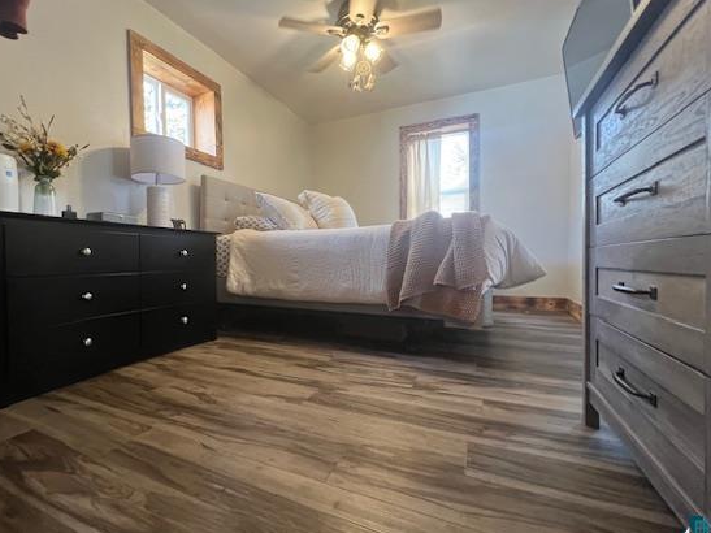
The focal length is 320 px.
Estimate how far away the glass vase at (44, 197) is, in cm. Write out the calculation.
Endpoints: (45, 179), (44, 215)
Actual size ≈ 17.1 cm
Apparent size = √((45 - 44)² + (215 - 179)²) = 36 px
Distance = focal length × actual size / apparent size = 320 × 17.1 / 36 = 152.0 cm
